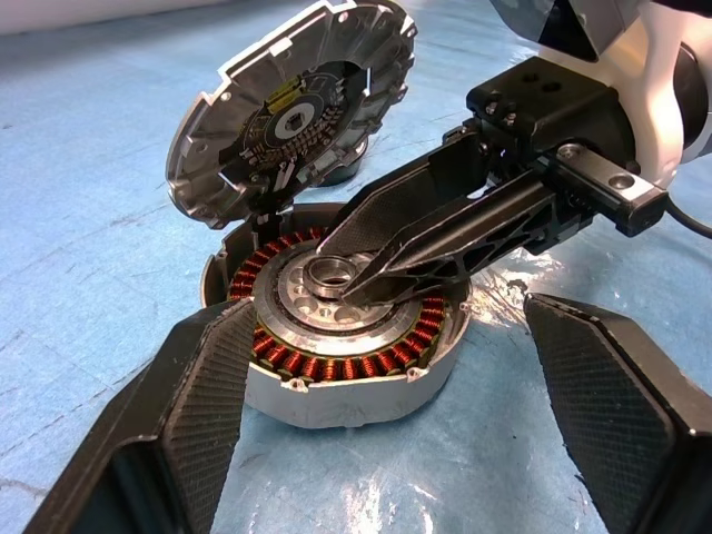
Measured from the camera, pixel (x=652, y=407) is 6 cm away.
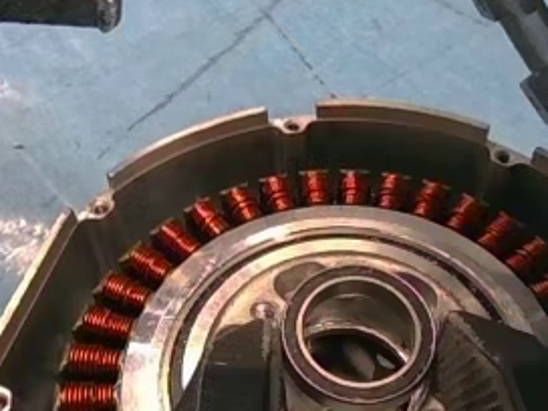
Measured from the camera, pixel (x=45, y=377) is 11 cm away.
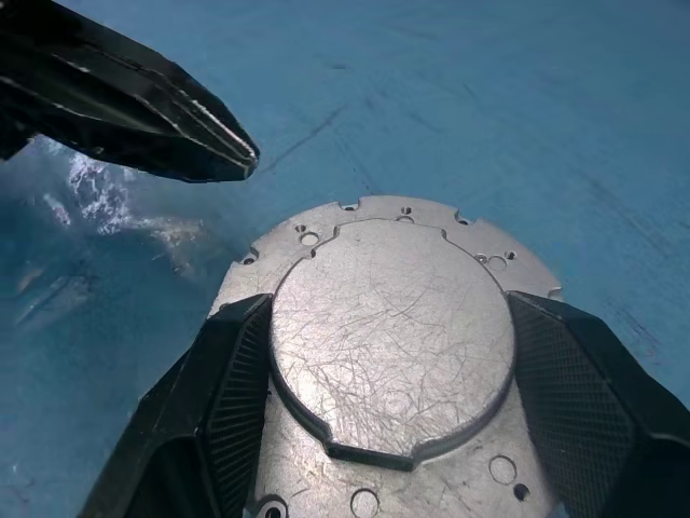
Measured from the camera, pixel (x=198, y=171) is 11 cm away.
